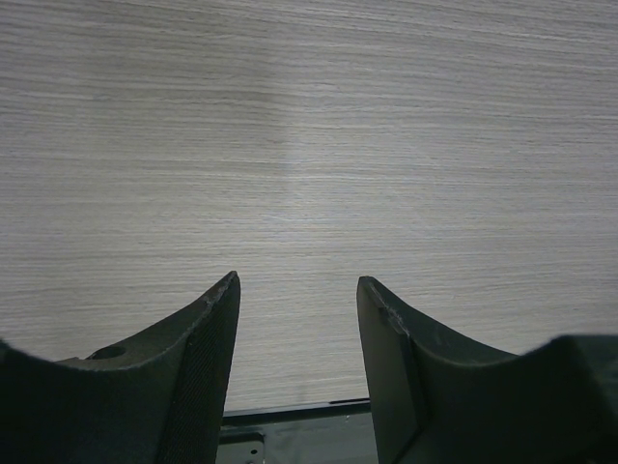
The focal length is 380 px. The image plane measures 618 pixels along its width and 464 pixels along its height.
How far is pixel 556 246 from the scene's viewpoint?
13.54 inches

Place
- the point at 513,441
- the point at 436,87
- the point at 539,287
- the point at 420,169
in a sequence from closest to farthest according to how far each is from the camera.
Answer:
the point at 513,441
the point at 436,87
the point at 420,169
the point at 539,287

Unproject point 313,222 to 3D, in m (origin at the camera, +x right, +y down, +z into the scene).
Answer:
(0.003, -0.009, 0.287)

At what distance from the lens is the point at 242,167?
26.0 cm

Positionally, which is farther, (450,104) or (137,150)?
(450,104)

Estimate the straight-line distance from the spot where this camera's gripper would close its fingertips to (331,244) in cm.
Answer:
15.0

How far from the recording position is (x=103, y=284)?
274 mm

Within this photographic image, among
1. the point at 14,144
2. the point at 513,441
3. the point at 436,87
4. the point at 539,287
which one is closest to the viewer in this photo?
the point at 513,441

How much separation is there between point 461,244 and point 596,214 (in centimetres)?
13.3

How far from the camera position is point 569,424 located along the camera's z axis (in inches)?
1.49

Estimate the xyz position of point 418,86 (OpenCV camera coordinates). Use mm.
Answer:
(75, -102, 260)

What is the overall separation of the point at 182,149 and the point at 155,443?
0.694ft

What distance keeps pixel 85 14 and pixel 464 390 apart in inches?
10.13

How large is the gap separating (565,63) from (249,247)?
26.8 cm

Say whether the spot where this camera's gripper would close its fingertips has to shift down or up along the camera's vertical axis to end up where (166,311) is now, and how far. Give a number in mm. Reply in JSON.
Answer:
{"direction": "down", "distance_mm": 42}

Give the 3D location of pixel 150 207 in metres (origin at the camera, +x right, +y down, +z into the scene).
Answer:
(-0.109, -0.018, 0.258)

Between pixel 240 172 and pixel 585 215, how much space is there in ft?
1.000

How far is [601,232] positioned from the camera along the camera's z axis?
13.71 inches

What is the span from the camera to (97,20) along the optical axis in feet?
0.691

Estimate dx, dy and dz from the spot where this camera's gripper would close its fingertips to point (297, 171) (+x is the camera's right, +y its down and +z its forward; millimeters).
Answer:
(-5, -62, 119)

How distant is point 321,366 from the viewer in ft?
1.138

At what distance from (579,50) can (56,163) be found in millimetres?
368

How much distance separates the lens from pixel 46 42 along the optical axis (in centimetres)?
21.0

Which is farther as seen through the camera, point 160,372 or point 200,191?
point 200,191

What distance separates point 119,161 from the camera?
0.796 ft

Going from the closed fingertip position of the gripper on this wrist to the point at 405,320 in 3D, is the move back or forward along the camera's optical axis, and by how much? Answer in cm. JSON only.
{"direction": "back", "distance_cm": 5.4}
